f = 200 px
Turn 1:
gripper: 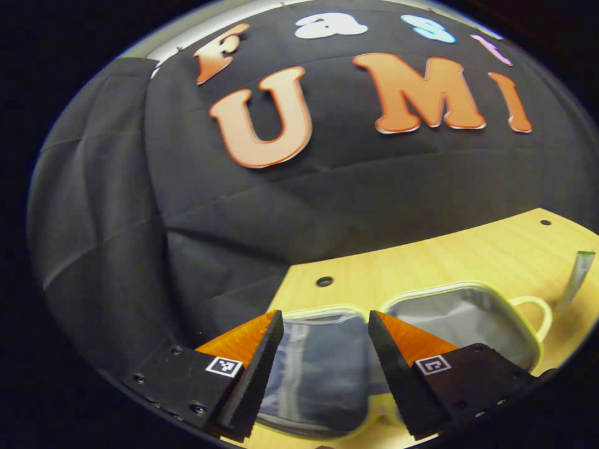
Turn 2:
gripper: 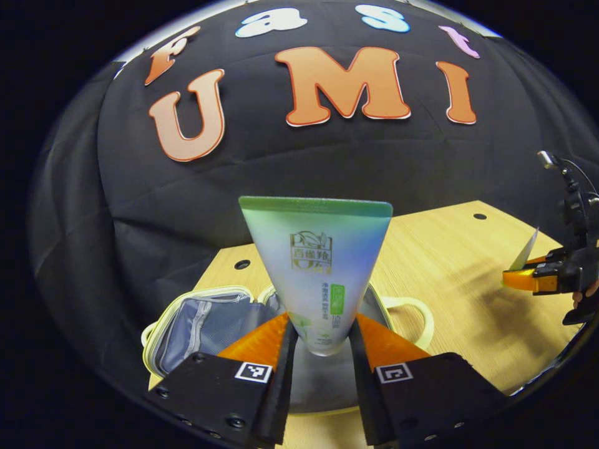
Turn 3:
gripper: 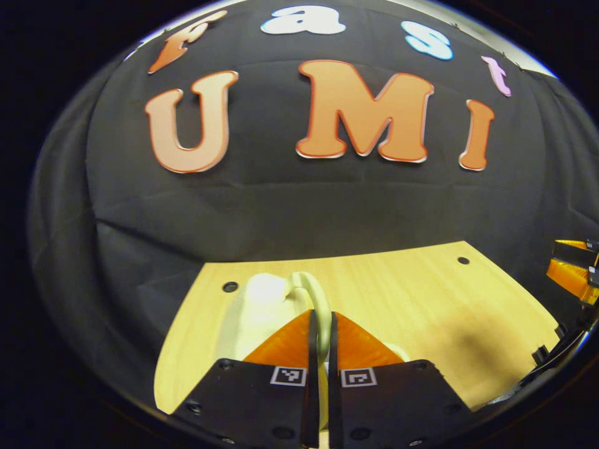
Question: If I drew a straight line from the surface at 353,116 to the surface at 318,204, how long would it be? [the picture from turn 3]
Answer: Estimated: 32 cm.

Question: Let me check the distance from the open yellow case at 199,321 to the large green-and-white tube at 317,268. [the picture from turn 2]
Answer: approx 38 cm

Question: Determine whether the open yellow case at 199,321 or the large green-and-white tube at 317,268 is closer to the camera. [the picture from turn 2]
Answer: The large green-and-white tube is in front.

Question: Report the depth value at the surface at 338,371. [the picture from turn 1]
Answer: It's 20 cm away.

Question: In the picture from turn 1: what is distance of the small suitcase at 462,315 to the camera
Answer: I'd say 23 cm.

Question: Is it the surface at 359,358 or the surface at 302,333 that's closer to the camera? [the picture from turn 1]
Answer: The surface at 359,358, I think.

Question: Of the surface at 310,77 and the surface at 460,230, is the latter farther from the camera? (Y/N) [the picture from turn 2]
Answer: Y.

